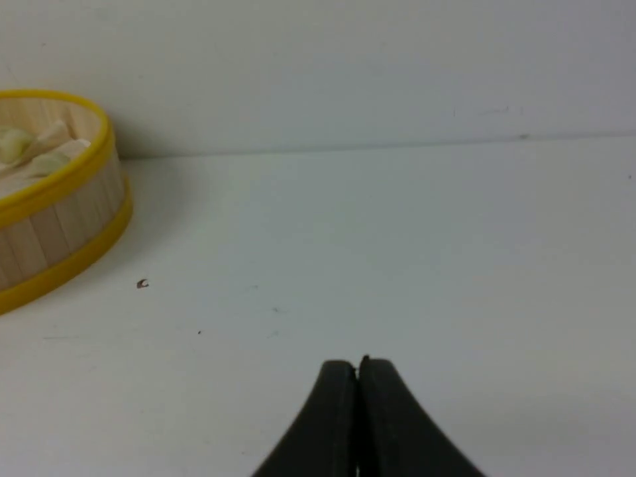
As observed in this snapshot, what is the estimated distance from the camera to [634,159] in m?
0.497

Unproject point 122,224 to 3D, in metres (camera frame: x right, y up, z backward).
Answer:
(-0.146, 0.010, -0.452)

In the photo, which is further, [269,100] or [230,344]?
[269,100]

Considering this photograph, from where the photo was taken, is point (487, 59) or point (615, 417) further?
point (487, 59)

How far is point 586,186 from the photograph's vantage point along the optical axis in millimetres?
467

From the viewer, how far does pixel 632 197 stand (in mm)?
452

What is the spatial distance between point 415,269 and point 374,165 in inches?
5.74

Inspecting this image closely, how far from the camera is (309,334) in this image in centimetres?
34.9

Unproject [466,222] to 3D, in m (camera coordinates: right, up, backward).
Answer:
(0.108, 0.012, -0.437)

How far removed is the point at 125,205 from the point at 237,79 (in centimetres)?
14.5

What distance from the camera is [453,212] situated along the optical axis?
0.448 metres

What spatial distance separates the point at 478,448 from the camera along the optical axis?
10.96 inches

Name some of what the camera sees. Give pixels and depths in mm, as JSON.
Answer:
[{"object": "basket", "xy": [5, 258], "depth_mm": 366}]

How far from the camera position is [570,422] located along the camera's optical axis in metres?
0.289

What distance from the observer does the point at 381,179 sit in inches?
19.41

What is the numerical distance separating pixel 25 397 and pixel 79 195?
134mm

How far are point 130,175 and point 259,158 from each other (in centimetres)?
11.1
